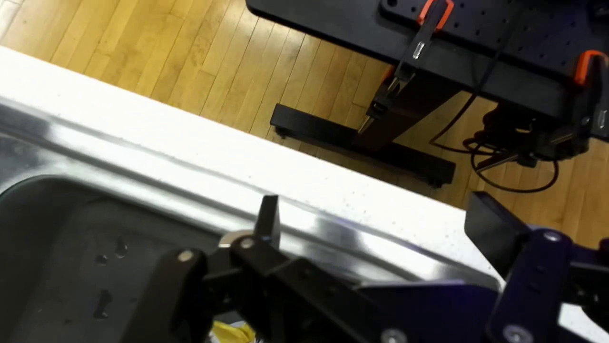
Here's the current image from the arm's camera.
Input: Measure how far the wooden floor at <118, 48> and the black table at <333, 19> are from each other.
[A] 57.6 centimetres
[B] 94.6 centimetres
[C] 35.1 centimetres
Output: [B] 94.6 centimetres
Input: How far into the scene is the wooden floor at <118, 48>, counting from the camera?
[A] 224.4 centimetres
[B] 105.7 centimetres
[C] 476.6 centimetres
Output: [B] 105.7 centimetres
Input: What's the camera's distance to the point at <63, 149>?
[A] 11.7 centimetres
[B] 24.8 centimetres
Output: [B] 24.8 centimetres
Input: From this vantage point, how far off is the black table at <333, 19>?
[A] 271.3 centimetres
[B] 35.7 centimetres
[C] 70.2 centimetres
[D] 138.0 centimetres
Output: [B] 35.7 centimetres
